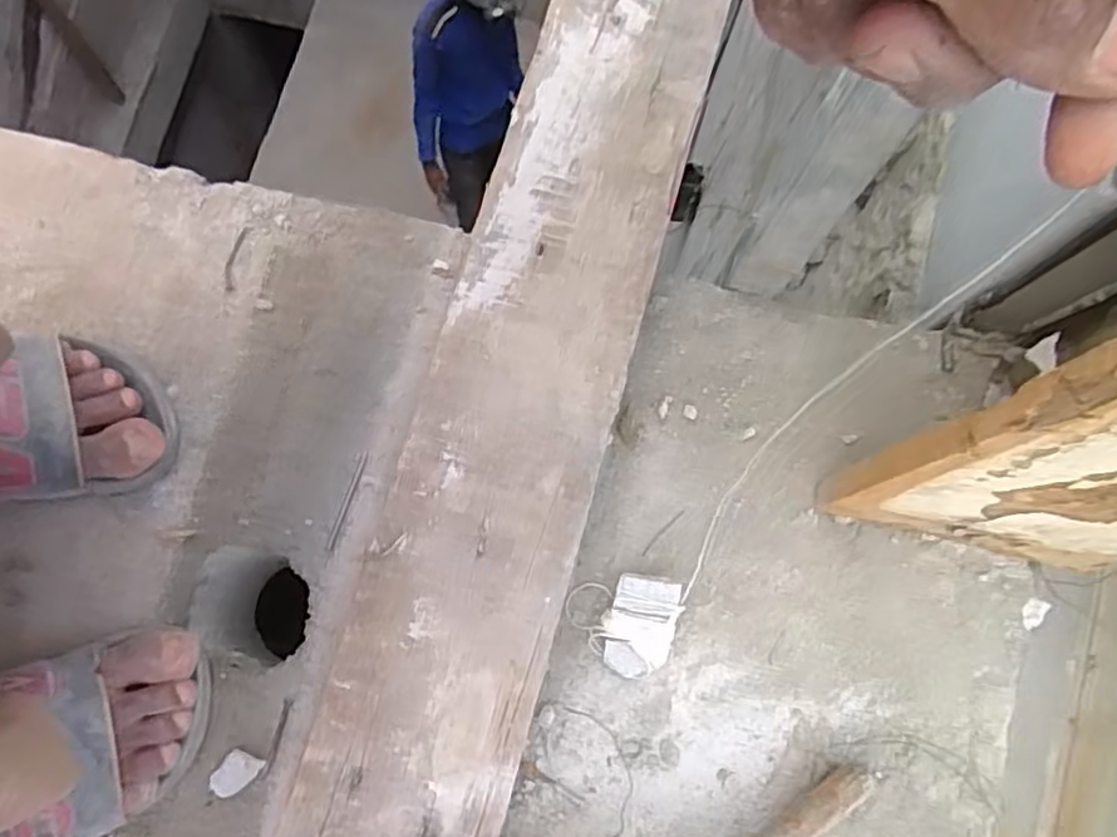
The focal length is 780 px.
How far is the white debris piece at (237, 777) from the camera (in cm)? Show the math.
Edges: (251, 754), (216, 798)
Actual span ≈ 3.5 cm
Span in the image = √((251 - 216)² + (798 - 754)²) = 56 px
Distance = focal length · actual span / span in the image = 780 · 3.5 / 56 = 48.8 cm
